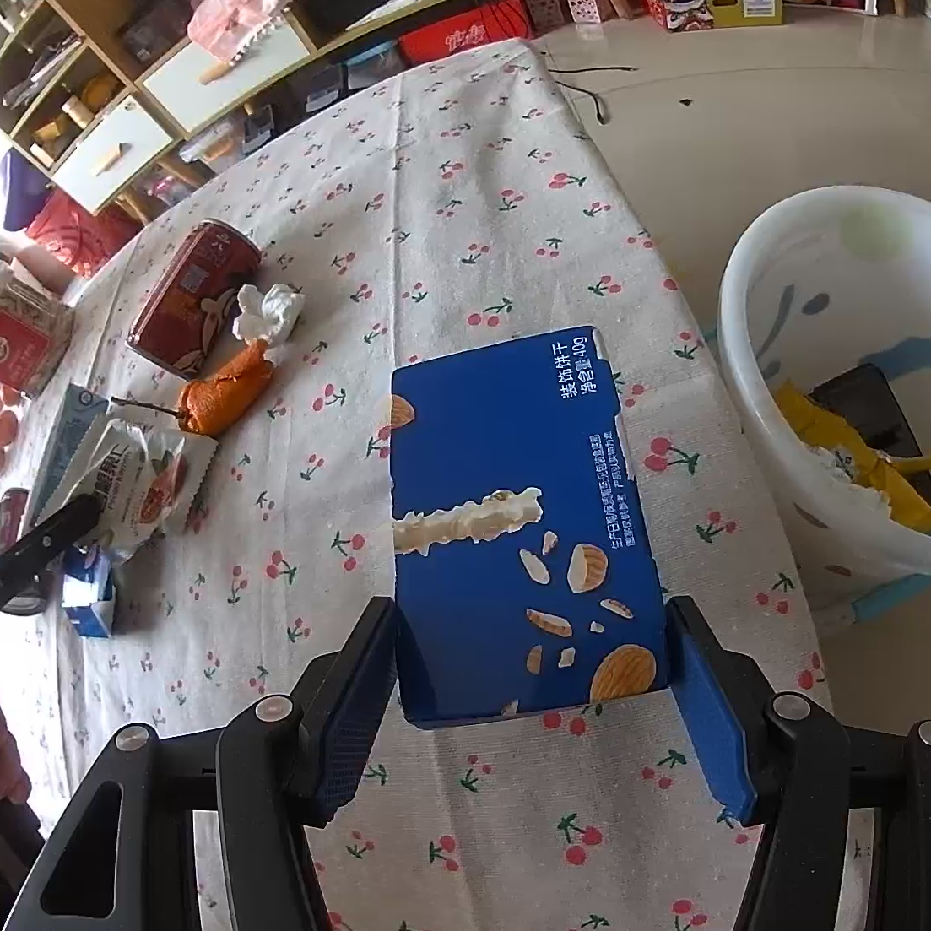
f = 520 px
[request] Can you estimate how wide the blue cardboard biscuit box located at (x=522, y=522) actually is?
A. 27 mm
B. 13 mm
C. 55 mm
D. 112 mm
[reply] C.
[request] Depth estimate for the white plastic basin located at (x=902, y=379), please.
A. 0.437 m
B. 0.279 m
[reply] B.
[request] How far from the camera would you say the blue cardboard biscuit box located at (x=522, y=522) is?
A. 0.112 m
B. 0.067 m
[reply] A.
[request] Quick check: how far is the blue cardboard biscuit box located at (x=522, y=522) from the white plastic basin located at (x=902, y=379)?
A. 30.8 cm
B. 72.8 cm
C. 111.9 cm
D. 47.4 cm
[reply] A.
